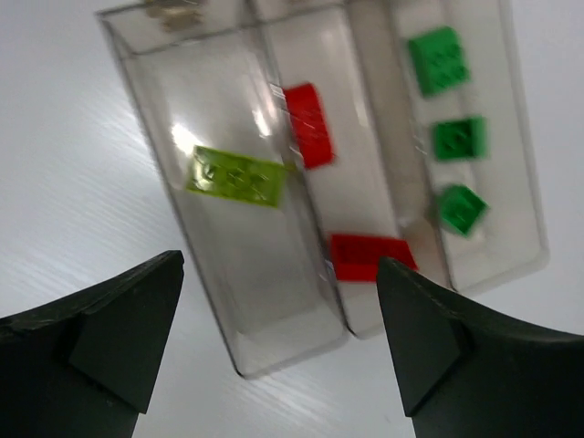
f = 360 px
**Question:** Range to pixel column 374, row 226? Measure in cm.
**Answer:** 29.5

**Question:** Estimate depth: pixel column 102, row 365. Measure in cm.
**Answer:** 8.8

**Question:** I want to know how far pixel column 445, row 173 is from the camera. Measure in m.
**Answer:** 0.299

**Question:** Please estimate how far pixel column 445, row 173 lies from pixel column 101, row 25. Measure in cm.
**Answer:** 27.9

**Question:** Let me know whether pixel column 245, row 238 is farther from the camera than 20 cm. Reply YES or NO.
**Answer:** YES

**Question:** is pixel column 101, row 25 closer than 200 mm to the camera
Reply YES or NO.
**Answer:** NO

